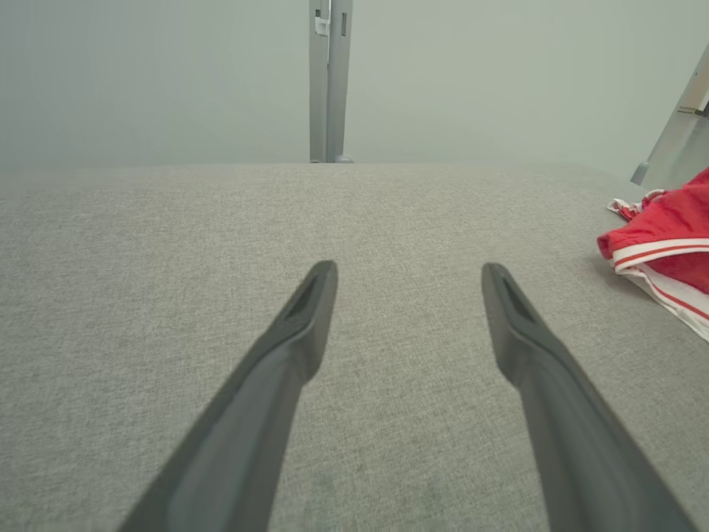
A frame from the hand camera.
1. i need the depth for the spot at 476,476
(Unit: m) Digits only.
0.163
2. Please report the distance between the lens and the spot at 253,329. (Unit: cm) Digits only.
21.4
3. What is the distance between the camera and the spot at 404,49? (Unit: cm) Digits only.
65.9
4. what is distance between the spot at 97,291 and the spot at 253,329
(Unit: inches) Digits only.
3.9
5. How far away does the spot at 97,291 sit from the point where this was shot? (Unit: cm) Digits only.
23.0
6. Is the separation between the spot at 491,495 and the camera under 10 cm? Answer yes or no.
No.
